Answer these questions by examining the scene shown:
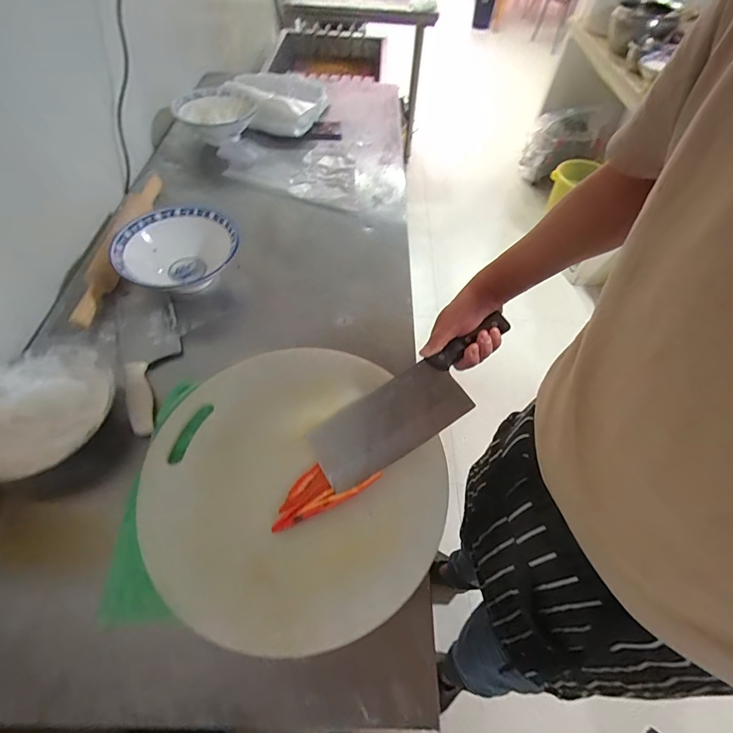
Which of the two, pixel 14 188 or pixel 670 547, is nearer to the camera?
pixel 670 547

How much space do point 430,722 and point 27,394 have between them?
2.003 ft

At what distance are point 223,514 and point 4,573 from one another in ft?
0.807

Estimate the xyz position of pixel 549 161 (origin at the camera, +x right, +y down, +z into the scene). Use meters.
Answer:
(1.115, -1.246, 2.316)

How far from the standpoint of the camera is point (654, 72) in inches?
59.76

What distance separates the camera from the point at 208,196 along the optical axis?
0.807 metres

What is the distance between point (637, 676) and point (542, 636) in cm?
10.6

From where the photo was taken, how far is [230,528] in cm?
44.0

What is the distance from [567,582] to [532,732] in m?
0.976

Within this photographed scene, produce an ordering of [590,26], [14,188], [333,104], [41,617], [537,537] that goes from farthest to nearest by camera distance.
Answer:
[590,26]
[333,104]
[14,188]
[41,617]
[537,537]

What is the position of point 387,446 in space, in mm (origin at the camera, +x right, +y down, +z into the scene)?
(26, 101, 482)

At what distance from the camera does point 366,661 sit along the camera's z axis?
395 millimetres

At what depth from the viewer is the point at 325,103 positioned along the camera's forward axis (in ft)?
3.595

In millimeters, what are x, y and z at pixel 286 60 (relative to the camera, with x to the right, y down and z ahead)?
(-390, -1493, 1855)

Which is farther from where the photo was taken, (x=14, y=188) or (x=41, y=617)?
(x=14, y=188)

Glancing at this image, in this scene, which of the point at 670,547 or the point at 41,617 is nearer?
the point at 670,547

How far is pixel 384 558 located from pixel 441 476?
0.114 m

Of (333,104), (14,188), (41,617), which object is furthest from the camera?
(333,104)

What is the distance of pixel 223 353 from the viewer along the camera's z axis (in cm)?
59.2

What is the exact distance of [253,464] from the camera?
1.630 feet

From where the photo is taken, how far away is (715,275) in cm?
21.1

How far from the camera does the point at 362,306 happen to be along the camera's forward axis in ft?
2.236

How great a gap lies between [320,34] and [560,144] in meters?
1.504
